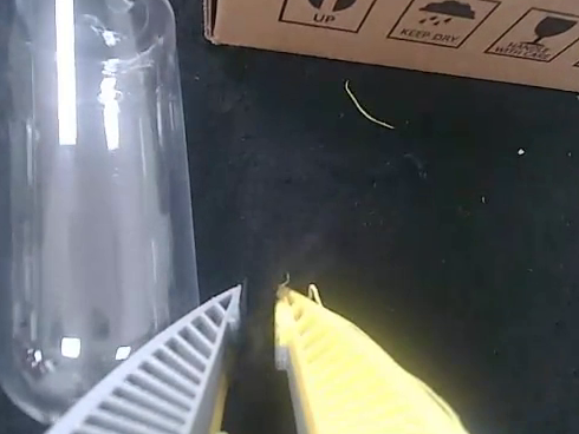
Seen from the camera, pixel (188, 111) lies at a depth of 0.160 metres.
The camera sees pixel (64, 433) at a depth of 0.096 metres.
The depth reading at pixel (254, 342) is 0.159 metres.
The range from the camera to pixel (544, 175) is 0.175 metres.
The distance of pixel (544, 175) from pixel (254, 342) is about 0.109 metres.
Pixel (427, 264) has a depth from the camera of 0.159 metres.
